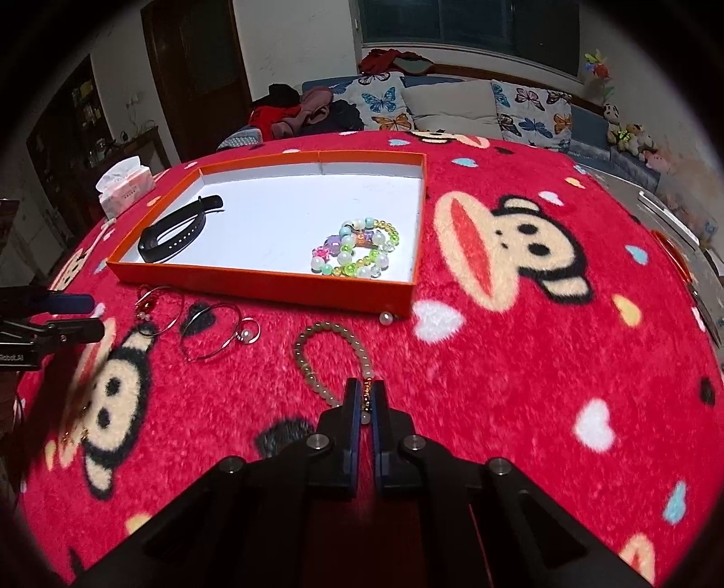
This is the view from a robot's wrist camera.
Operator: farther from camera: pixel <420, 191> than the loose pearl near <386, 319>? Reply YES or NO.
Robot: YES.
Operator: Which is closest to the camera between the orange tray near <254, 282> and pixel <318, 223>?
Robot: The orange tray near <254, 282>.
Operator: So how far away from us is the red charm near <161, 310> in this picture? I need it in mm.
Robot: 184 millimeters.
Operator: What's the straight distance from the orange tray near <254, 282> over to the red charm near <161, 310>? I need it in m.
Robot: 0.101 meters.
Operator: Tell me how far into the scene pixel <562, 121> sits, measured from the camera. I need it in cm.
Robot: 112.8 centimeters.
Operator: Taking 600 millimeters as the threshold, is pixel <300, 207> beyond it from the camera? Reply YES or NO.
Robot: NO.
